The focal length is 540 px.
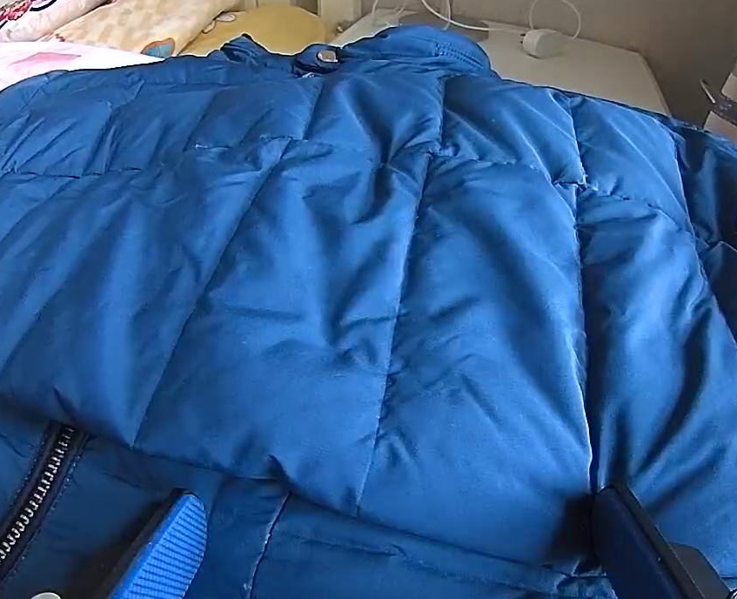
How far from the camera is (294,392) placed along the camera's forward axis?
0.360 ft

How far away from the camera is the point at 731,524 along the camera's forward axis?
0.299 ft

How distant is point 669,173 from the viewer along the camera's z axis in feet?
0.557

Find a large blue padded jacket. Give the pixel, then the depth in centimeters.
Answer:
(365, 319), 12.3 centimeters

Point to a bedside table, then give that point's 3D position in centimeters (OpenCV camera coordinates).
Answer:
(565,66), at (28.3, -35.2, 70.4)

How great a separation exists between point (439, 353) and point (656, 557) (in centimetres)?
6.3

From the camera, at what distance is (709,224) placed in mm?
160

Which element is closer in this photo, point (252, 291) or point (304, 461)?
point (304, 461)

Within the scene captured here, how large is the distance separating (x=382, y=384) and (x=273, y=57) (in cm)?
23.8

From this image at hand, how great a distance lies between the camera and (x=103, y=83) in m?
0.272

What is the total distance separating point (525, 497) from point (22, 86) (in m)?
0.384

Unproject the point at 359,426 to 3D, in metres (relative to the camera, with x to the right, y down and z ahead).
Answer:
(-0.002, 0.025, 0.106)

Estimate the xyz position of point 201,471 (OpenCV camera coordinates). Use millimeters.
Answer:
(-37, 37, 110)

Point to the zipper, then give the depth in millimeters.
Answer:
(25, 519), 102 millimeters

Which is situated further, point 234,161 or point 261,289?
point 234,161

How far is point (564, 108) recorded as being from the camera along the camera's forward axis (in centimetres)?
18.3

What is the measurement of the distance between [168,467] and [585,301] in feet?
0.359

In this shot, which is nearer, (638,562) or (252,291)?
(638,562)

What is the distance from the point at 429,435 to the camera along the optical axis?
106 millimetres

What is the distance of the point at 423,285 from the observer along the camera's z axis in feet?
0.426
